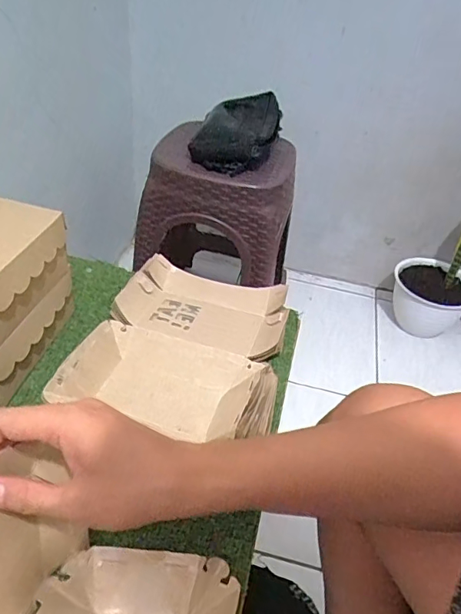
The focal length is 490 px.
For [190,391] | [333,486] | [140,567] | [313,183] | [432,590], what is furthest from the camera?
[313,183]

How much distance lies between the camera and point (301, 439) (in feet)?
1.21

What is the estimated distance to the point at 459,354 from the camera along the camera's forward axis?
1281 millimetres

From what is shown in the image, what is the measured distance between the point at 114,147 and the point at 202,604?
54.07 inches

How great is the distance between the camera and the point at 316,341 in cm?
127.3

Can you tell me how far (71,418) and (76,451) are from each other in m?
0.02

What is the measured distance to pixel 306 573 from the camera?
81.8 centimetres

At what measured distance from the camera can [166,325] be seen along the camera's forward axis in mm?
596

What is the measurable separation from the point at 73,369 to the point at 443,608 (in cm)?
39.4

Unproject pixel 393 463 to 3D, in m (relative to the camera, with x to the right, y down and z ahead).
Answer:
(0.118, 0.114, 0.356)

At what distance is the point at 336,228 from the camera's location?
4.506 feet

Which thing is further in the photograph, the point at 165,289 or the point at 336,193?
the point at 336,193

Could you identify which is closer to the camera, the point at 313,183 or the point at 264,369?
the point at 264,369

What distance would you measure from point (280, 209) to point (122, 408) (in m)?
0.58

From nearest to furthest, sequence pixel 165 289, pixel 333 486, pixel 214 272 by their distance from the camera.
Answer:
pixel 333 486 < pixel 165 289 < pixel 214 272

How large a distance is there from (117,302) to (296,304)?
0.86 meters

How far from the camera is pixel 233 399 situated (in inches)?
19.71

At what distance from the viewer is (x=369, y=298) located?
145.1 cm

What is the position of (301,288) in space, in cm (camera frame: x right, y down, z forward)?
(20.6, -5.5, 142.7)

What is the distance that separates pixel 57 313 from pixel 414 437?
0.40 metres

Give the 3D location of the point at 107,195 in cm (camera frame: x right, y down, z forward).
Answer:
(-40.9, -37.3, 164.0)

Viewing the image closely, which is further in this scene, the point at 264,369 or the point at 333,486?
the point at 264,369

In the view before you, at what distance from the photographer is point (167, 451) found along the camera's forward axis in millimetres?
333
